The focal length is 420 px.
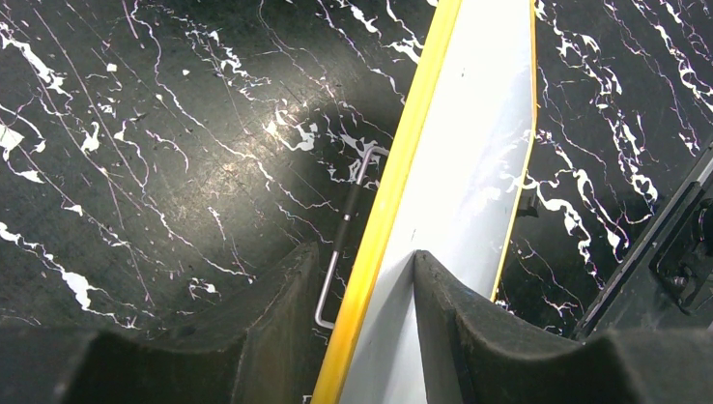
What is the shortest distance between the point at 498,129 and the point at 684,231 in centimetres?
39.0

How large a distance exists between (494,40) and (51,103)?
0.947 ft

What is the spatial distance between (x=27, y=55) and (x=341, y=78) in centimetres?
21.9

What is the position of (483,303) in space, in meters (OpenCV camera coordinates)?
(0.028, 0.023, 0.092)

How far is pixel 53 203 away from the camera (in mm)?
285

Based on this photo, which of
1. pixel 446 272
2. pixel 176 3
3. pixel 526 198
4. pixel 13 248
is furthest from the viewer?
pixel 526 198

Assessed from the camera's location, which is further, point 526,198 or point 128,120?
point 526,198

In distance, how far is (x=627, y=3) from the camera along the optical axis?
0.46 m

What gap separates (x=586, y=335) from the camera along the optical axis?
41.6cm

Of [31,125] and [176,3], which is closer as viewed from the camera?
[31,125]

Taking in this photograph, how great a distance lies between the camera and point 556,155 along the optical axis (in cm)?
41.8

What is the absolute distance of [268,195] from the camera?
0.33 m

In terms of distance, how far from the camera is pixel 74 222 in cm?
28.9

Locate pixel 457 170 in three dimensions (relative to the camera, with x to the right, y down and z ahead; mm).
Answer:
(41, -13, 166)

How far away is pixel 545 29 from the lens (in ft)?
1.39

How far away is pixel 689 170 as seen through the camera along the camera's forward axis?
477 millimetres

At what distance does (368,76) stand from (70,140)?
228mm

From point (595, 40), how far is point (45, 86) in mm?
506

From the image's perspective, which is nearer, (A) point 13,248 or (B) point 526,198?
(A) point 13,248

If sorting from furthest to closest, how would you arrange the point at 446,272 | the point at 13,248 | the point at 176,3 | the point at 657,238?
the point at 657,238
the point at 176,3
the point at 13,248
the point at 446,272

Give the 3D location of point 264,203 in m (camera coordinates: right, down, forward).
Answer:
(-0.071, 0.001, 0.327)

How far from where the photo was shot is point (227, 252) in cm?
31.7

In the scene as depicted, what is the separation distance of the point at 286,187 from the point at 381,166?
8.3cm
